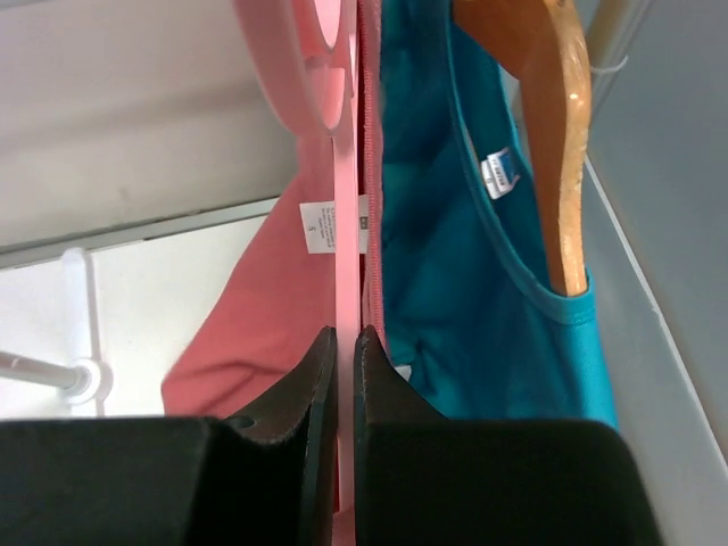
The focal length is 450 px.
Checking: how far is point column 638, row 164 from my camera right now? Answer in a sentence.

Seen from the camera, point column 638, row 164 lies at a depth of 42 cm.

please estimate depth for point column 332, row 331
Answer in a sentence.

Seen from the camera, point column 332, row 331 lies at a depth of 13 cm.

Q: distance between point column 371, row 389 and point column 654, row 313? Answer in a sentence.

The 3D distance between point column 371, row 389 and point column 654, row 313 comes to 44 cm.

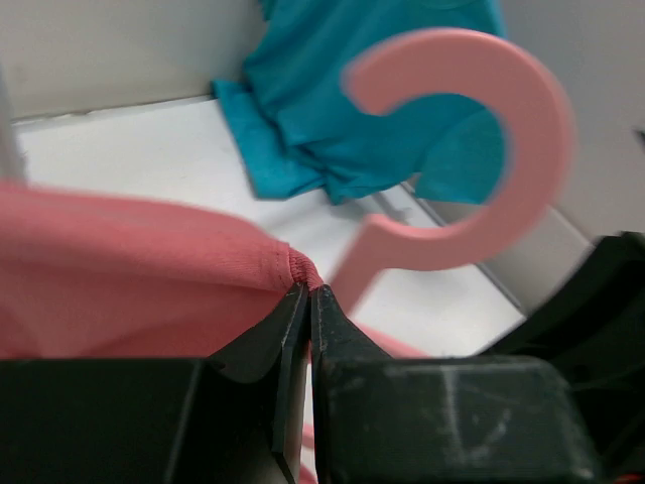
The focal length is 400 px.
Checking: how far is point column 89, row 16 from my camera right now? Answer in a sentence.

Seen from the camera, point column 89, row 16 lies at a depth of 52 cm.

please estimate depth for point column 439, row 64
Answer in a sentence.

Seen from the camera, point column 439, row 64 lies at a depth of 11 cm.

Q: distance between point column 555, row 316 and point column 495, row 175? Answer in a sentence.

The 3D distance between point column 555, row 316 and point column 495, row 175 comes to 37 cm.

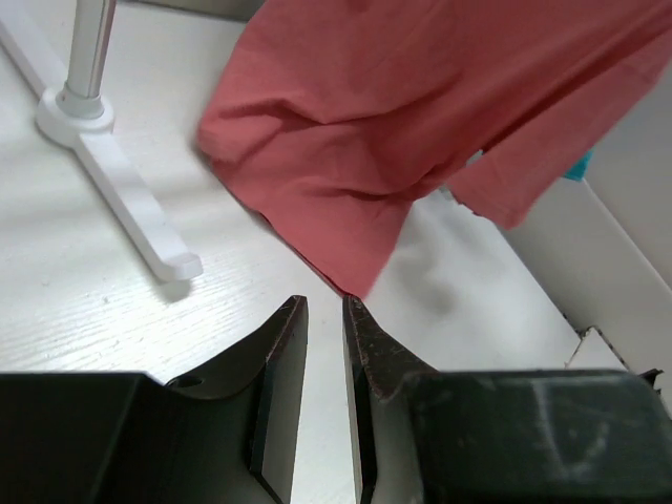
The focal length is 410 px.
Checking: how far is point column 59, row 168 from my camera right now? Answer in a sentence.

Seen from the camera, point column 59, row 168 lies at a depth of 35 cm.

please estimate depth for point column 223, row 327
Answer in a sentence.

Seen from the camera, point column 223, row 327 lies at a depth of 36 cm.

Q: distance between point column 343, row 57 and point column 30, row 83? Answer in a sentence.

The 3D distance between point column 343, row 57 and point column 30, row 83 comes to 30 cm.

